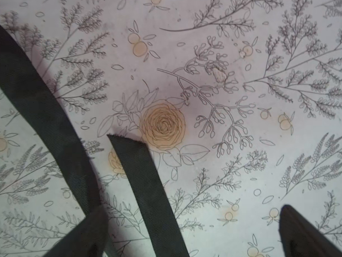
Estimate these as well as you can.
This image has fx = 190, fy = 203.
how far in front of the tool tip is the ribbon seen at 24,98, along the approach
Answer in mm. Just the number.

83

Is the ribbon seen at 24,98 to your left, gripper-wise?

Yes

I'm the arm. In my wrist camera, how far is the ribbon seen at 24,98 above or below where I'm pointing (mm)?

up 25

